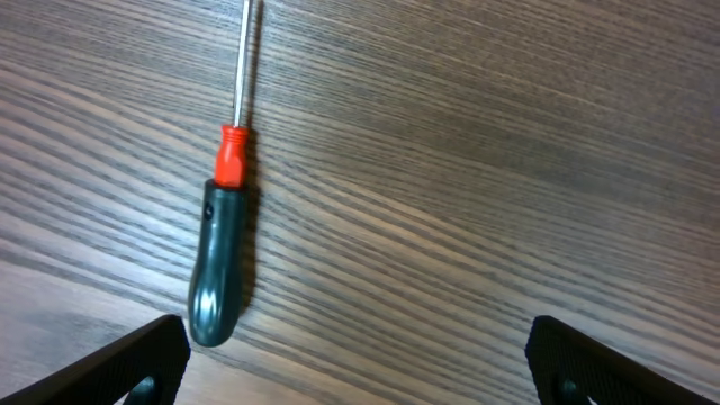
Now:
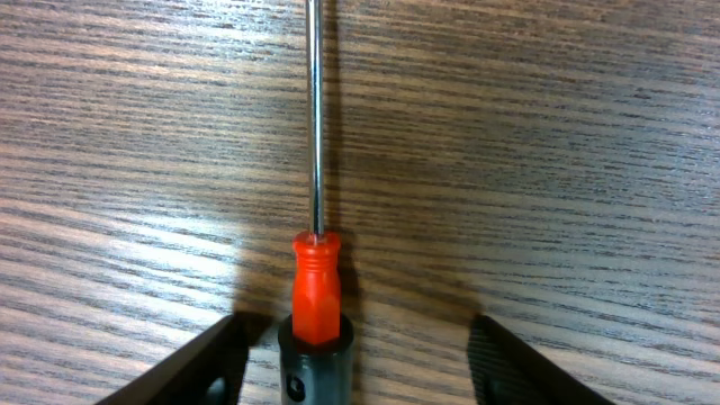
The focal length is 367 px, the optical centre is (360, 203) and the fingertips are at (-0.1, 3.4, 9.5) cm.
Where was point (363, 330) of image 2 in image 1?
[261, 202]
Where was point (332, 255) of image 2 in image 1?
[242, 136]
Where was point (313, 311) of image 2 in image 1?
[226, 164]
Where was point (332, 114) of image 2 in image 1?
[253, 62]
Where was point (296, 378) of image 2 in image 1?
[210, 205]
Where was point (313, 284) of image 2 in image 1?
[228, 149]
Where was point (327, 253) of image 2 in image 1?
[240, 133]
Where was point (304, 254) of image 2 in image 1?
[226, 132]
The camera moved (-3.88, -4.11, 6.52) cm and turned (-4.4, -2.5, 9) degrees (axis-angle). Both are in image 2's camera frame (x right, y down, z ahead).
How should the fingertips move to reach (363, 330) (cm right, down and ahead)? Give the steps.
In image 1: (261, 202)
Lens distortion: small
With the camera's turn undone = (261, 202) rotated by (4.4, 2.5, -9) degrees = (277, 188)
Disparity in y = 188 - 330 = -142 px
Pixels from centre = 188 - 203 = -15 px
Depth = (focal length * move down - pixels from centre * move ahead) / disparity = (367 * (-4.11) - (-15) * 6.52) / (-142) = (-1508.37 - (-97.8)) / (-142) = -1410.57 / (-142) = 9.9 cm
Right of the camera = (x - centre x) * depth / focal length = (363 - 360) * 9.9 / 367 = 0.1 cm
Down from the camera = (y - centre y) * depth / focal length = (330 - 203) * 9.9 / 367 = 3.4 cm
Offset = (right, down, depth) - fingertips = (0.1, 3.4, 9.9) - (-0.1, 3.4, 9.5) = (0.2, 0.0, 0.4) cm
Is that point where the fingertips would close? yes
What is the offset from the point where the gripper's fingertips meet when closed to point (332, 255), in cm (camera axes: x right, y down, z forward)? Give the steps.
In image 1: (242, 136)
Lens distortion: small
With the camera's turn undone = (242, 136) rotated by (4.4, 2.5, -9) degrees = (247, 126)
Disparity in y = 126 - 255 = -129 px
Pixels from centre = 126 - 203 = -77 px
Depth = (focal length * move down - pixels from centre * move ahead) / disparity = (367 * (-4.11) - (-77) * 6.52) / (-129) = (-1508.37 - (-502.04)) / (-129) = -1006.33 / (-129) = 7.8 cm
Right of the camera = (x - centre x) * depth / focal length = (332 - 360) * 7.8 / 367 = -0.6 cm
Down from the camera = (y - centre y) * depth / focal length = (255 - 203) * 7.8 / 367 = 1.1 cm
Offset = (right, down, depth) - fingertips = (-0.6, 1.1, 7.8) - (-0.1, 3.4, 9.5) = (-0.5, -2.3, -1.7) cm
Is that point where the fingertips would close? no
